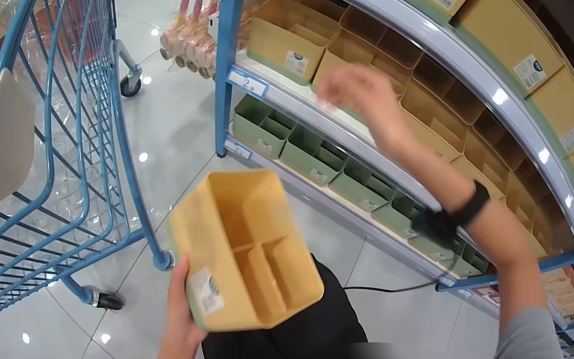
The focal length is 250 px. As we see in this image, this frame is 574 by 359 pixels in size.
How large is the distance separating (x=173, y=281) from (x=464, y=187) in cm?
34.4

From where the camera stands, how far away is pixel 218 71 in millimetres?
487

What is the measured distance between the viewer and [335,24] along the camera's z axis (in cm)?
45.1

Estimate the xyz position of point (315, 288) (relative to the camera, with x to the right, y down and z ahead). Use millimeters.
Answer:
(32, 122, 261)

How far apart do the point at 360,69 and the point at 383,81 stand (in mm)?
35

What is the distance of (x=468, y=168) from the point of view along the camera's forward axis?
1.285 feet

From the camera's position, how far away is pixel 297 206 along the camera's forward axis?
0.829m

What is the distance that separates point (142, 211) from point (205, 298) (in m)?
0.342

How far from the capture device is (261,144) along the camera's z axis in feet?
2.288

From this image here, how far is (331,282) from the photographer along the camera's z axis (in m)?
0.414

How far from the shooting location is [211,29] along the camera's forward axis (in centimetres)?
41.9

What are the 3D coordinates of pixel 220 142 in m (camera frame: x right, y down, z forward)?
(-0.204, -0.114, 0.745)

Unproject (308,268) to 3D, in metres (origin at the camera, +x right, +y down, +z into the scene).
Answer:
(0.024, 0.100, 0.270)

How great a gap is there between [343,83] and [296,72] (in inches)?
9.37

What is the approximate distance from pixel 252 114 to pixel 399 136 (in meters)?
0.499

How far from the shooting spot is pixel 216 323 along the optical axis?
22.5 cm

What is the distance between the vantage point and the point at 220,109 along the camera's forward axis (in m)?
0.614

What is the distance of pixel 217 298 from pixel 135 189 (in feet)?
1.224
